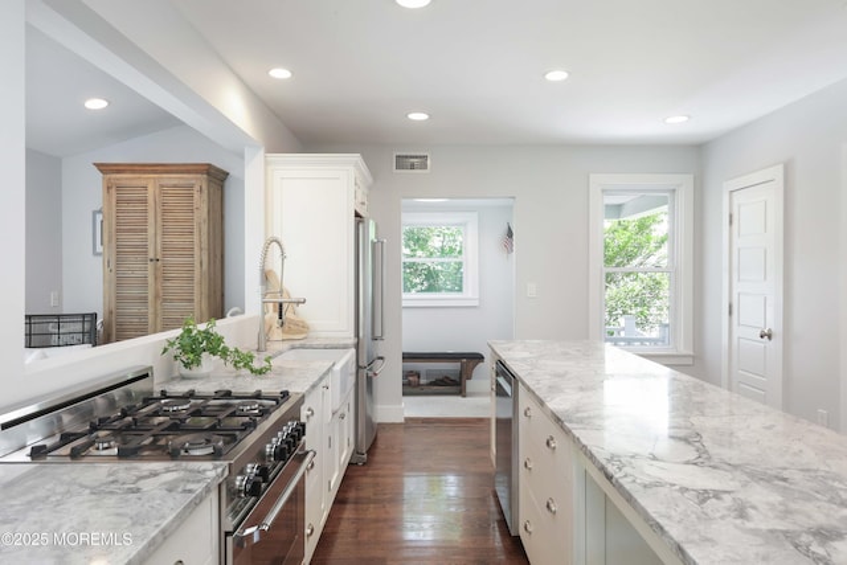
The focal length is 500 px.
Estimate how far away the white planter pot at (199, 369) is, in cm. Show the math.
Edge pixels: (179, 373), (213, 363)
Real size ~ 15.3 cm
Apparent size = sqrt((213 - 179)**2 + (373 - 363)**2) = 35 px
Distance from the camera = focal length * real size / apparent size = 500 * 15.3 / 35 = 218.6 cm
